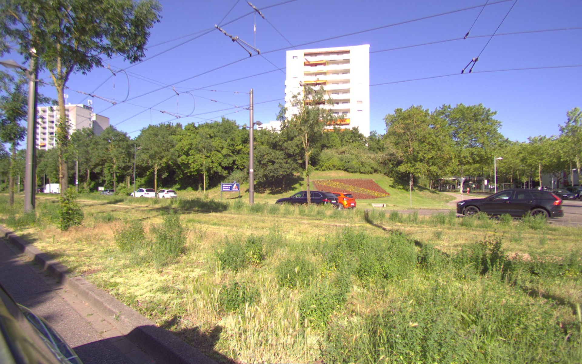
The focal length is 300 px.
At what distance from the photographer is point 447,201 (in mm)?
37942

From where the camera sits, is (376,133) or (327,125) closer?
(327,125)

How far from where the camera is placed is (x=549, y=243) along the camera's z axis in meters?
7.91

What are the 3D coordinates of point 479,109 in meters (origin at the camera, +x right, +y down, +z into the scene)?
(40.00, -14.51, 62.74)

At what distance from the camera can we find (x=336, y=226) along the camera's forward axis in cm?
1102

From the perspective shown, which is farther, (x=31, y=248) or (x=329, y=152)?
(x=329, y=152)

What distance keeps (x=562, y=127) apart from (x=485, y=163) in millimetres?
20659

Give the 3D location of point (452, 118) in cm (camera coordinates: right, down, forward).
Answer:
(3624, -1332, 6612)

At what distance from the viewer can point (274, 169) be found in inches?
1408

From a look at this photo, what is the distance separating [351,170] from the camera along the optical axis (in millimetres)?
46607

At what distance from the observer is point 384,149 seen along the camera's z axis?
5415 centimetres

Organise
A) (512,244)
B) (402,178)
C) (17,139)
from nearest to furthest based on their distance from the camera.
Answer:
(512,244) < (17,139) < (402,178)

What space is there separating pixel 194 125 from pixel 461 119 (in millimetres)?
56016

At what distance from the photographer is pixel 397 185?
4302 cm

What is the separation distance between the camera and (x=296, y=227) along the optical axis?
10801 millimetres

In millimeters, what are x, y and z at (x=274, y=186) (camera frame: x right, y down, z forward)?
(-1711, 746, 43313)

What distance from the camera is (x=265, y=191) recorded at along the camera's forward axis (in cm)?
4185

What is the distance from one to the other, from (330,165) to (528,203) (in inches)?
1290

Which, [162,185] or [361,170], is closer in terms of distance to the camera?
[361,170]

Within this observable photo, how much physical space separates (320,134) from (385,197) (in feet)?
66.6

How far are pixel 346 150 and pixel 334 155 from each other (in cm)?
253

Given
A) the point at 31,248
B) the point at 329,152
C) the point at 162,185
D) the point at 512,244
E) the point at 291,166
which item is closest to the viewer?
the point at 31,248

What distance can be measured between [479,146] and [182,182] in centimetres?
5956
